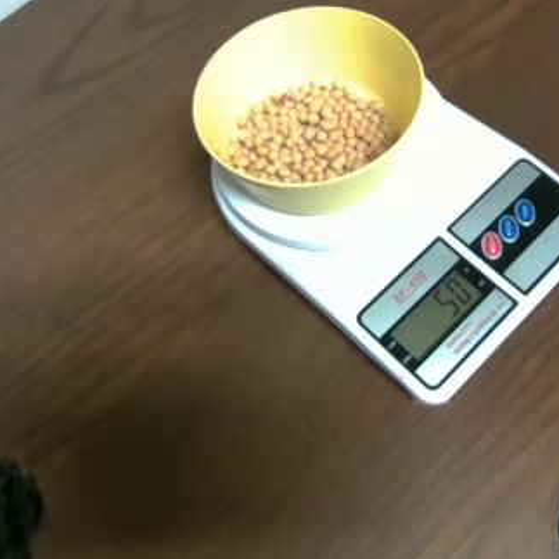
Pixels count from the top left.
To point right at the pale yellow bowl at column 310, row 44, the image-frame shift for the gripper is up.
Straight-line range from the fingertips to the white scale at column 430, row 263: 22.6 centimetres.
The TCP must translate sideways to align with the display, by 7.8 centimetres to the right.
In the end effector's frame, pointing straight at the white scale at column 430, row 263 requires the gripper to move down.
